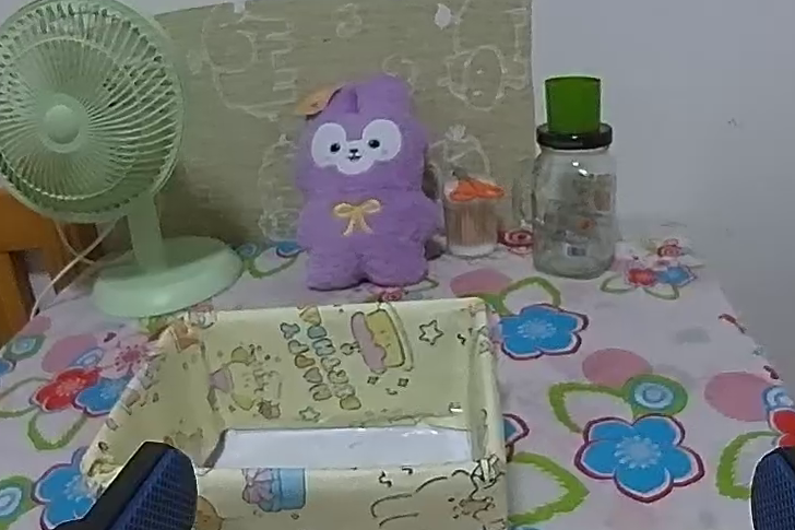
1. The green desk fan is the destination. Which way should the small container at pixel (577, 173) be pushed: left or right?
Left
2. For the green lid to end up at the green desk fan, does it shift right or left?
Left
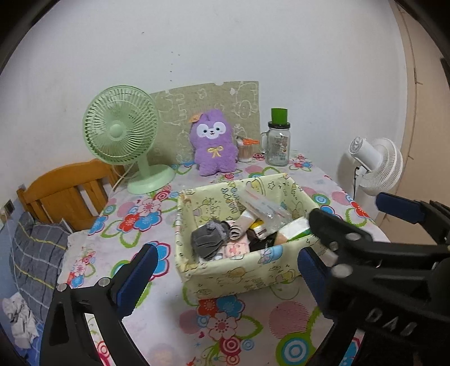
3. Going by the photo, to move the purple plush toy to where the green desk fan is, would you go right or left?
Left
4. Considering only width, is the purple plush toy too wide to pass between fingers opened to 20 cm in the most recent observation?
Nope
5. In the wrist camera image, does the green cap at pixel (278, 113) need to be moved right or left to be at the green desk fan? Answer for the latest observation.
Left
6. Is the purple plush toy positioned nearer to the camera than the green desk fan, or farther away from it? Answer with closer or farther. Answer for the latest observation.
Farther
